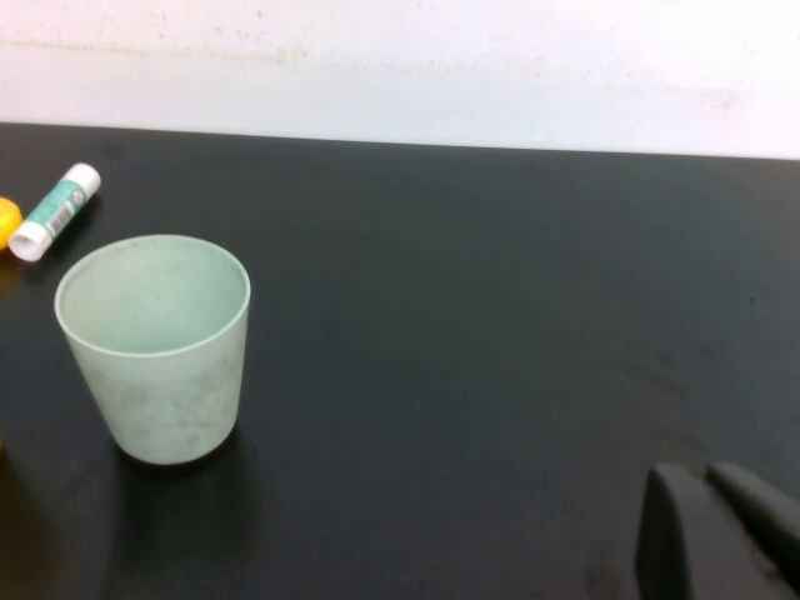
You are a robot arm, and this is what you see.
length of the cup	107 mm
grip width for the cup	75 mm
